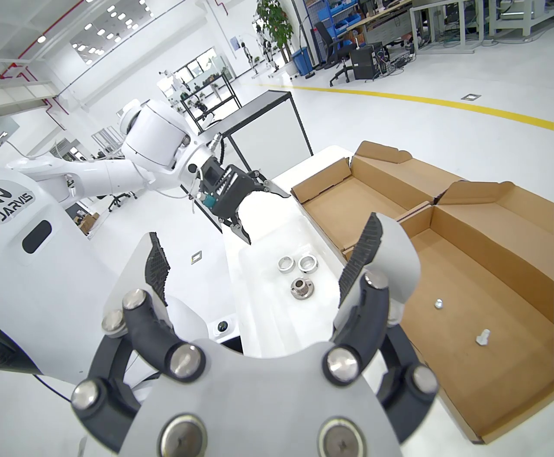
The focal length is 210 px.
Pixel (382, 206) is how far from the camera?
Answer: ~549 mm.
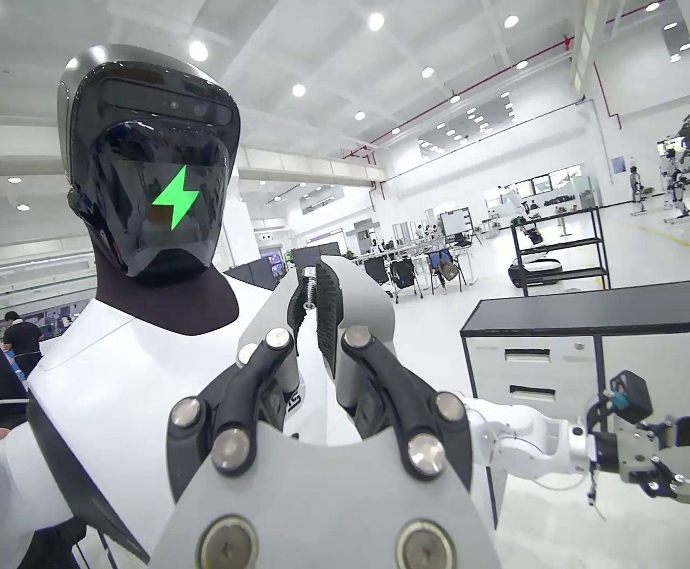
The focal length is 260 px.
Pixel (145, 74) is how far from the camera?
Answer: ~197 mm.
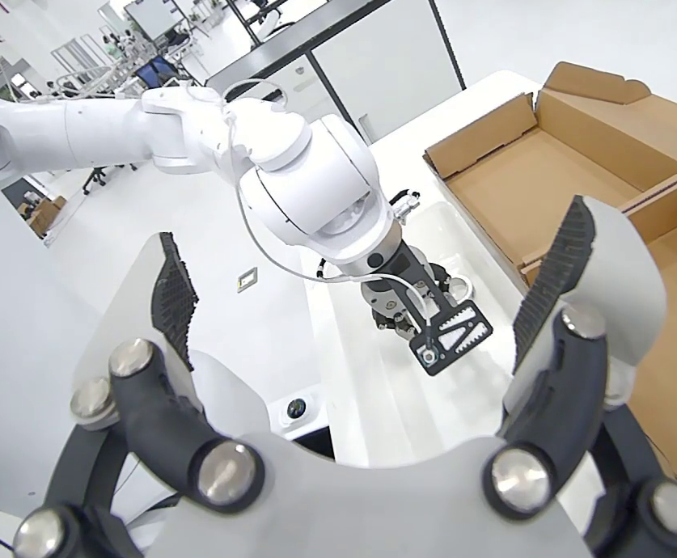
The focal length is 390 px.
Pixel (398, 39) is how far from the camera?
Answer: ~948 mm.
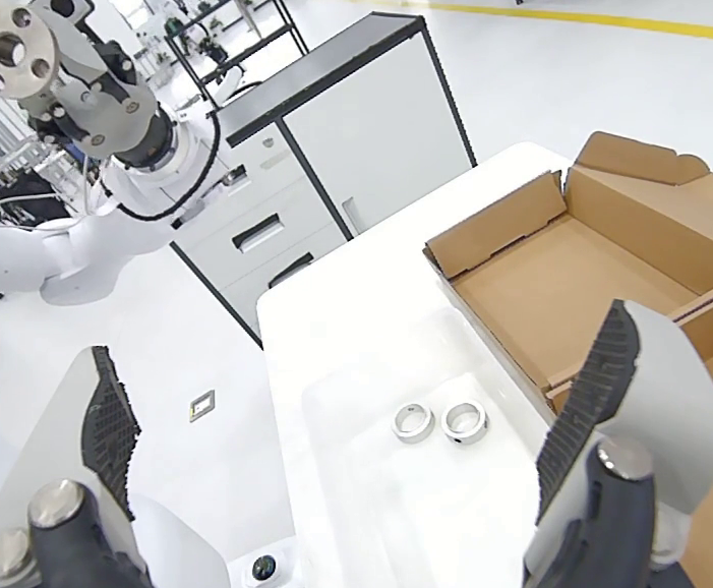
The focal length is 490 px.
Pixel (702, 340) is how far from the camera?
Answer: ~436 mm.
